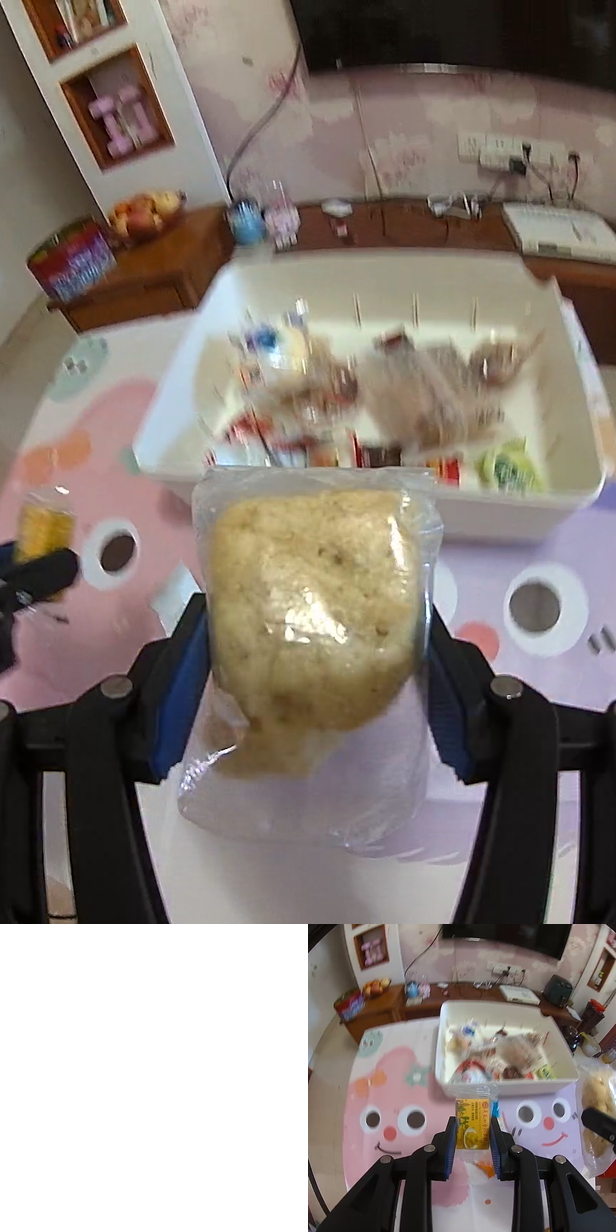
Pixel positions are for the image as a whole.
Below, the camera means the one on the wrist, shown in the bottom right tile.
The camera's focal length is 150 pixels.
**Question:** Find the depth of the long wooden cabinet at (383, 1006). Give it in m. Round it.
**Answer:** The distance from the camera to the long wooden cabinet at (383, 1006) is 0.80 metres.

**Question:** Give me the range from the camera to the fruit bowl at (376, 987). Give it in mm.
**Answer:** The fruit bowl at (376, 987) sits 793 millimetres from the camera.

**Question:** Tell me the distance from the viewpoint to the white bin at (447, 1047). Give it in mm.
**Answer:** From the viewpoint of this photo, the white bin at (447, 1047) is 375 millimetres away.

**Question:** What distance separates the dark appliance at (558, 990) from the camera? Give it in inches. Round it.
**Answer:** Seen from the camera, the dark appliance at (558, 990) lies at a depth of 37 inches.

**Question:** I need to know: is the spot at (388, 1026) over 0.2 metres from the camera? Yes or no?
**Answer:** yes

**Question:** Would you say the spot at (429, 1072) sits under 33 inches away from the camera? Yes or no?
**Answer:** yes

